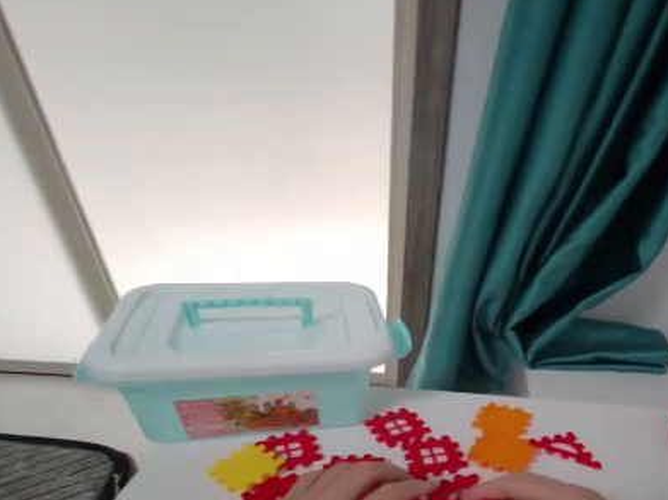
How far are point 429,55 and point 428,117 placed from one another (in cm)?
11.9

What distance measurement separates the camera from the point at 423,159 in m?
1.010

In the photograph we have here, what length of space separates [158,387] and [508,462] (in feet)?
1.019

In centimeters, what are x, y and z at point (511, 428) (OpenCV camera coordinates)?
(17.0, 22.9, 47.0)

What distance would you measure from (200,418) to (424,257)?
28.97 inches

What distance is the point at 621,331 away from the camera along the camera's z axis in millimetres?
1042

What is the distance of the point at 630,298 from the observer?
1.059m

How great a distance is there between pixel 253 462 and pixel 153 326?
7.01 inches

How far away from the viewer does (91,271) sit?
1405mm

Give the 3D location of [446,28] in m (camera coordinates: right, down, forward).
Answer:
(0.181, -0.449, 0.897)

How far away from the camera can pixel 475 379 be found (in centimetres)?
123.1

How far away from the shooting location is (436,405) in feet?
1.708

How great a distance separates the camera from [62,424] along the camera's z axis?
136.2 centimetres

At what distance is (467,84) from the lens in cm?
96.1

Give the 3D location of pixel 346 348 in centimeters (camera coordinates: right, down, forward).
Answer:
(1.1, 11.6, 46.5)

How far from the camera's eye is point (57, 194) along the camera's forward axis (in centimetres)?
131.0

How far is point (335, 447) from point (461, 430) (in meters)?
0.122
